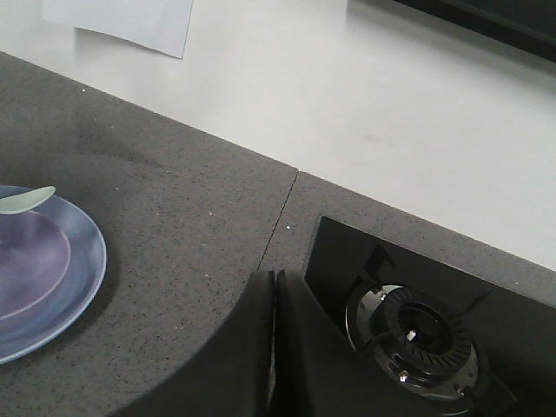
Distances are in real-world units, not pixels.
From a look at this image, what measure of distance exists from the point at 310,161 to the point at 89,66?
0.400 metres

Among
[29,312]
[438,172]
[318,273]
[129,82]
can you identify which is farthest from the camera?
[129,82]

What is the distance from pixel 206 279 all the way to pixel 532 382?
387 mm

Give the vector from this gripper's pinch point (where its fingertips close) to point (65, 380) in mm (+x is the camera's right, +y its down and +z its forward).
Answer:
(-177, 130, 249)

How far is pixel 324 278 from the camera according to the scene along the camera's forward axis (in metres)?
0.541

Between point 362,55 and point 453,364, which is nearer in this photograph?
point 453,364

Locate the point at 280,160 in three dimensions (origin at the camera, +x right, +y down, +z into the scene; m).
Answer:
(0.009, -0.054, 0.726)

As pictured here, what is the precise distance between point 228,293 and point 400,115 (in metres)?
0.354

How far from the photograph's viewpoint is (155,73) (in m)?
0.701

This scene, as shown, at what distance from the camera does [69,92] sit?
71.6 cm

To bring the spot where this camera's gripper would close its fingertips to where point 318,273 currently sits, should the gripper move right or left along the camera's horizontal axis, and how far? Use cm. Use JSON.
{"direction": "right", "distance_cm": 5.5}

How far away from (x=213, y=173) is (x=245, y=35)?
8.13 inches

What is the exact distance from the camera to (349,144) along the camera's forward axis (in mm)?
677

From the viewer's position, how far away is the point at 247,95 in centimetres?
68.0

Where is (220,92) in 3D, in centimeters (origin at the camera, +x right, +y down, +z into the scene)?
(-8.7, -15.9, 69.0)

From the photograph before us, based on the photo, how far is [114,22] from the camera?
65.1 cm

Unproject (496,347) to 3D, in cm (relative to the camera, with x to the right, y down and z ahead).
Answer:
(26.3, 18.5, 51.8)

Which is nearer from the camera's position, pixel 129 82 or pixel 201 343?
pixel 201 343

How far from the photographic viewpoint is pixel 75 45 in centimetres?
71.3

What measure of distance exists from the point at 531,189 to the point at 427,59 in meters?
0.249

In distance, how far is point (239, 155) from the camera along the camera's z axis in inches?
27.95

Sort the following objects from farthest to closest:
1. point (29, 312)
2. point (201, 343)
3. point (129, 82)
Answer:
point (129, 82)
point (201, 343)
point (29, 312)

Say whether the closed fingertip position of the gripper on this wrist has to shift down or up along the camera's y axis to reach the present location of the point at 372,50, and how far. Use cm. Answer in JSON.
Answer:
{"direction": "up", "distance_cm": 22.3}

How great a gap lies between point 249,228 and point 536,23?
0.408 meters

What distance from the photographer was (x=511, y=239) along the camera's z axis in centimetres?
68.8

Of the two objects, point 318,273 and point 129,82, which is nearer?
point 318,273

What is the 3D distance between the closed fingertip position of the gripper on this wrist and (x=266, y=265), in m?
0.422
